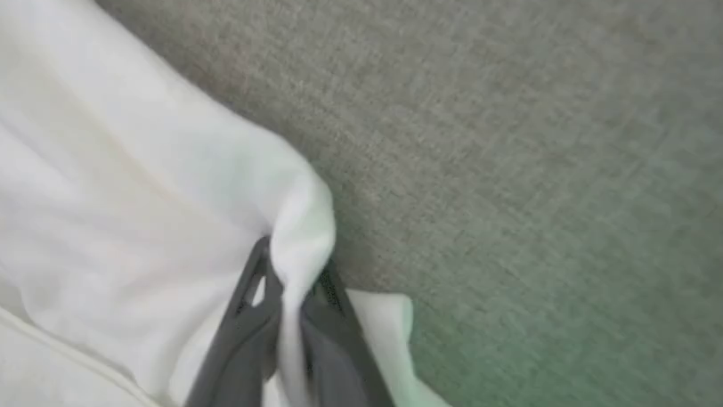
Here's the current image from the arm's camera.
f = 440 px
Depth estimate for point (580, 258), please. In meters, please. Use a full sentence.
Looking through the camera, point (580, 258) is about 0.086 meters away.
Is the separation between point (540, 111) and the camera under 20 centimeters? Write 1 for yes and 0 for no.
1
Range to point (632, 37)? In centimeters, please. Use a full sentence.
Point (632, 37) appears at a camera distance of 7.7 centimeters.
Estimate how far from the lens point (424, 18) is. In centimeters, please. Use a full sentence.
The depth of point (424, 18) is 8.3 centimeters.
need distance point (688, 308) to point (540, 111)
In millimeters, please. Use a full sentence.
In the real scene, point (688, 308) and point (540, 111) are separated by 43 millimeters, point to point.
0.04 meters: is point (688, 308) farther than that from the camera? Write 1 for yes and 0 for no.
1
